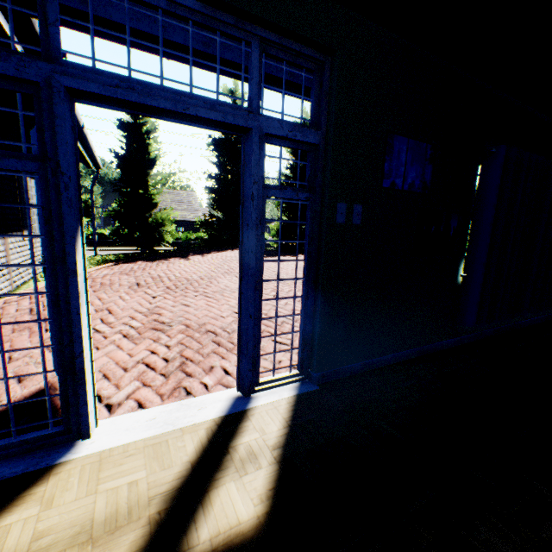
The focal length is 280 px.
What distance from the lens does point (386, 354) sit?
3.15 m

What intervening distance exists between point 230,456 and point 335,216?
201 cm

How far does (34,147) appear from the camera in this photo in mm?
2324

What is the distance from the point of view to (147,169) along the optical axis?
16.1 m

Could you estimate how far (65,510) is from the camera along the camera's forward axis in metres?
1.43

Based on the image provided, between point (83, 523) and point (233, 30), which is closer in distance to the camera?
point (83, 523)

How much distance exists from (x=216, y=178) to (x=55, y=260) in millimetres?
18183

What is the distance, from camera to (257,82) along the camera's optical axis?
2059mm

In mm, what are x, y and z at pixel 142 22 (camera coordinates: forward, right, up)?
(2551, -1232, 2340)

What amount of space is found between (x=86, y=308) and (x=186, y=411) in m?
1.10

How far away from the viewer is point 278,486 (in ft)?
5.32

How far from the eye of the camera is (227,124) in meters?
1.99

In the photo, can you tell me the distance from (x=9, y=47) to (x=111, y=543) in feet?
14.8

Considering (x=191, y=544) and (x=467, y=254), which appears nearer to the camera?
(x=191, y=544)

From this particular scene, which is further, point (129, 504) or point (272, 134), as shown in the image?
point (272, 134)

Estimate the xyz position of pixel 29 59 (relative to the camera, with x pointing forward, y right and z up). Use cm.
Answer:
(146, -130, 115)

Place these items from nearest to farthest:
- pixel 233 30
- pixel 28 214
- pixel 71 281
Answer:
pixel 71 281, pixel 233 30, pixel 28 214

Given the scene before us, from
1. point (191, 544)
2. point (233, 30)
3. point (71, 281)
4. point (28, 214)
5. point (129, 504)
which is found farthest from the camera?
point (28, 214)

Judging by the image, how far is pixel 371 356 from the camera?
3.03 metres

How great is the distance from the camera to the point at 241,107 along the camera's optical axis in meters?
2.04

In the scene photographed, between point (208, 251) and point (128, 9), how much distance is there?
37.2 feet

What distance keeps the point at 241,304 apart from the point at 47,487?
1.59 metres

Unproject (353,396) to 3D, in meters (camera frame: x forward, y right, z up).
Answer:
(2.54, 0.71, -1.11)
